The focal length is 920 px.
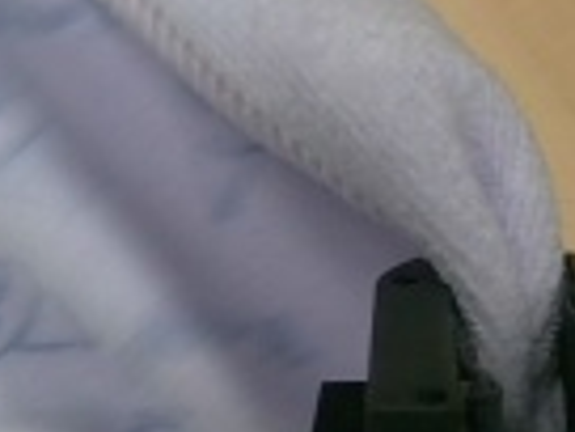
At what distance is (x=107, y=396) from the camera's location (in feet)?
0.489

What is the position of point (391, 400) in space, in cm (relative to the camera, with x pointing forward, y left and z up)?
(7.6, -0.9, -1.5)

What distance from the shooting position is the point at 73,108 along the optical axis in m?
0.172

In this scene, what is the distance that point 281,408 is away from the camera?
0.485 ft

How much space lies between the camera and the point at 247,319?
15.6cm

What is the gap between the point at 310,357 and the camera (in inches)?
5.99

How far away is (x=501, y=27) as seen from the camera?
7.71 inches

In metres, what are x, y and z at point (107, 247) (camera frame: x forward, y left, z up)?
(0.161, 0.029, -0.006)

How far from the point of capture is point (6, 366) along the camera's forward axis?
5.91 inches

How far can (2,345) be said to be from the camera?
15.2cm

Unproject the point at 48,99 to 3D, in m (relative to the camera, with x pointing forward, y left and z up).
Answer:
(0.172, 0.041, 0.020)

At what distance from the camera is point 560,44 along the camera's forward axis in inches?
7.71
